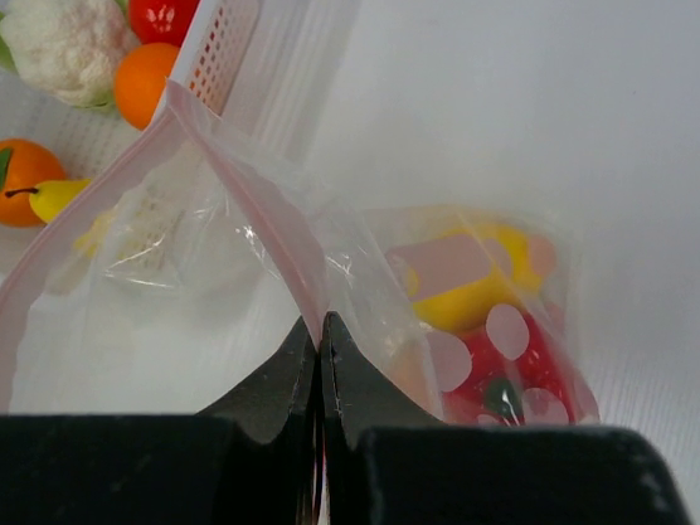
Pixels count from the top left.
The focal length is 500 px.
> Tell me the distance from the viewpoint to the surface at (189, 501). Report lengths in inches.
1.2
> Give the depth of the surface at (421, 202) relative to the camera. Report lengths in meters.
0.372
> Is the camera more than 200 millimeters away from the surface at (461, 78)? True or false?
true
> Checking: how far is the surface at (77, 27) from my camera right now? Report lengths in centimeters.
40.4
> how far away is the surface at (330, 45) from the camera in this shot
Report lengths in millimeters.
421
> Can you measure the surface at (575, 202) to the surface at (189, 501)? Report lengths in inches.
14.1
